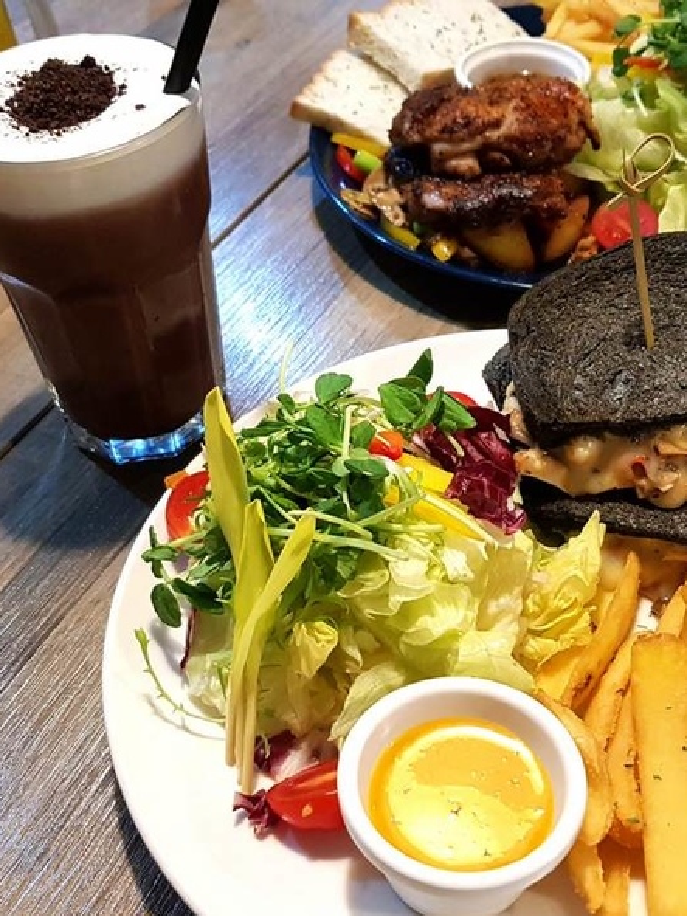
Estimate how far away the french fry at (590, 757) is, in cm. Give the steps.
Edge pixels: (544, 691), (591, 846)
Actual span: about 4.4 cm
Span in the image = sqrt((591 - 544)^2 + (846 - 691)^2) = 162 px
Focal length: about 990 px
Depth = focal length * actual span / span in the image = 990 * 4.4 / 162 = 26.9 cm
